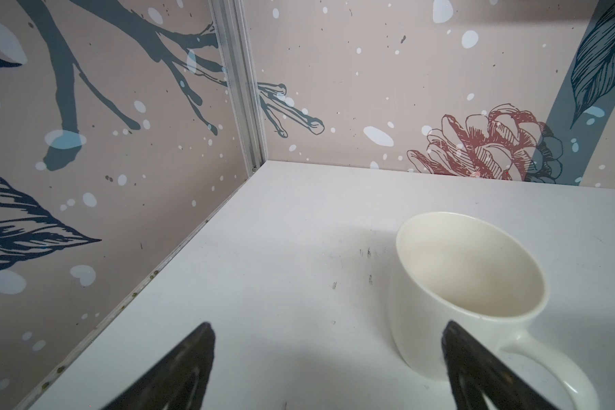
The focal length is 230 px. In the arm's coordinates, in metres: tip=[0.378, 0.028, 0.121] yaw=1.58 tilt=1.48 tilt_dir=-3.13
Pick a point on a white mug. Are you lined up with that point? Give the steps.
White mug: pixel (469, 278)
Spot straight below the gripper: below the image
Error right in the image ≈ 0.112 m
Error up in the image ≈ 0.067 m
Image right, in the arm's axes = (cos(yaw), sin(yaw)) = (cos(1.58), sin(1.58)) = (-0.009, 1.000)
Image up, in the arm's axes = (-sin(yaw), cos(yaw)) = (-1.000, -0.009)
Move = error right * image right + error up * image up = 0.112 * (-0.009, 1.000) + 0.067 * (-1.000, -0.009) = (-0.068, 0.111) m
New position = tip + move = (0.378, 0.028) + (-0.068, 0.111) = (0.310, 0.139) m
Length of the move = sqrt((-0.068)^2 + 0.111^2) = 0.130 m
Lined up (within 0.02 m)? 0.130 >= 0.02, so no
